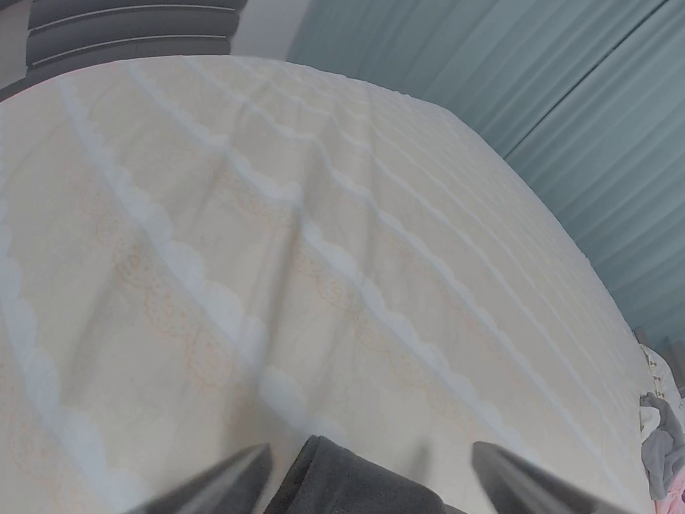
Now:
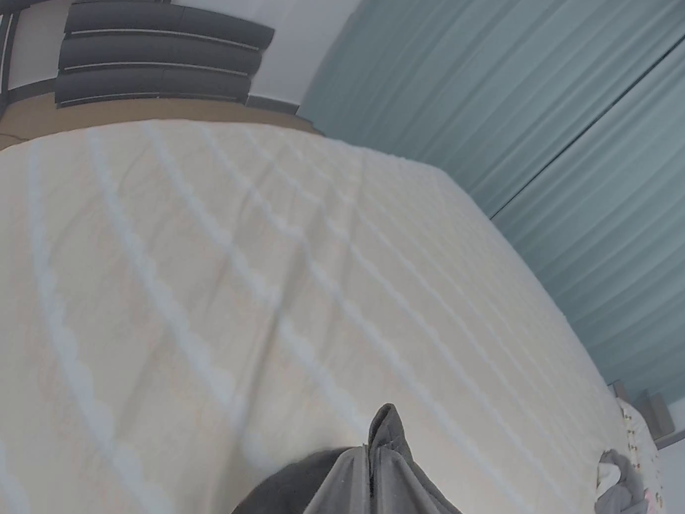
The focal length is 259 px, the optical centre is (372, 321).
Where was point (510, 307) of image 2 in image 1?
[542, 241]
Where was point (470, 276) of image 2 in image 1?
[501, 205]
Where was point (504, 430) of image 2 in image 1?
[566, 365]
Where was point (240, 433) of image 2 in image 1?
[259, 378]
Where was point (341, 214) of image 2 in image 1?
[356, 130]
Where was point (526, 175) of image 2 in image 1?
[536, 113]
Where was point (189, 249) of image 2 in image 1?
[174, 153]
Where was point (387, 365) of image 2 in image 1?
[443, 284]
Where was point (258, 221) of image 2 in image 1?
[261, 128]
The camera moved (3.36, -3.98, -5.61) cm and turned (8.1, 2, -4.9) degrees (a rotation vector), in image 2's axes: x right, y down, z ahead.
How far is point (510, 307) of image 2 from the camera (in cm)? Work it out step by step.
Match in image 1: (542, 241)
Lens distortion: too large to triangulate
Estimated depth ~ 57.5 cm
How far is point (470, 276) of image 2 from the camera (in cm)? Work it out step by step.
Match in image 1: (501, 205)
Lens distortion: too large to triangulate
Estimated depth ~ 52.2 cm
